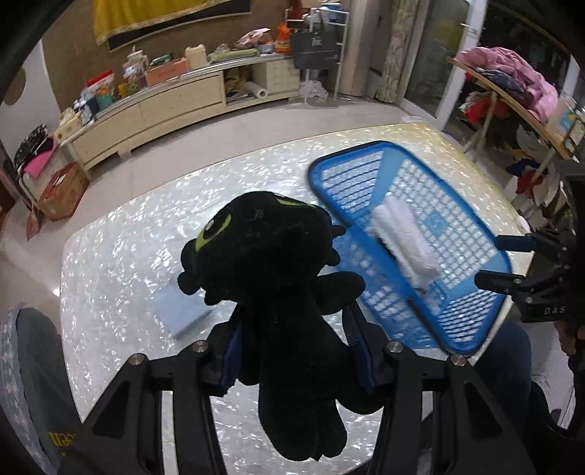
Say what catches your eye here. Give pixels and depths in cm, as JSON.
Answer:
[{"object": "table", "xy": [120, 255], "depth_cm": 30.6}, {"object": "black plush", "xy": [270, 277], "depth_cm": 9.8}]

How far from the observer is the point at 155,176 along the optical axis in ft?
3.332

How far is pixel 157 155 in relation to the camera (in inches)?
43.49

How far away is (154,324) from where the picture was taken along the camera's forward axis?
0.257 meters

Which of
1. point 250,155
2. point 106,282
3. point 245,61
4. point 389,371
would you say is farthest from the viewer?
point 245,61

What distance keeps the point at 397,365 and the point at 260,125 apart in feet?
4.900

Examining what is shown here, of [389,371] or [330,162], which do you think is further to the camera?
[330,162]

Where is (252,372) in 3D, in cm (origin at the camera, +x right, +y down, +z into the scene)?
(-2.1, 6.3, 9.6)

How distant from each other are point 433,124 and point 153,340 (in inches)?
89.44

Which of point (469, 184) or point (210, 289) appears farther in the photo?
point (469, 184)

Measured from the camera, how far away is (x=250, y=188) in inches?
15.48

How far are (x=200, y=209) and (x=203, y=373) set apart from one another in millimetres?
344

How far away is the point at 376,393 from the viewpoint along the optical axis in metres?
0.063

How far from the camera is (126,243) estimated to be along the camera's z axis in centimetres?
31.9

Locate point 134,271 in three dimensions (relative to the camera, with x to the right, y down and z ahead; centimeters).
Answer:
(-26.3, 4.4, 29.5)

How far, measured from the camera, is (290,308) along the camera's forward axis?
9.7 centimetres

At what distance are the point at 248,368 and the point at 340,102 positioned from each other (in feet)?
6.536

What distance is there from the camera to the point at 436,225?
285 millimetres
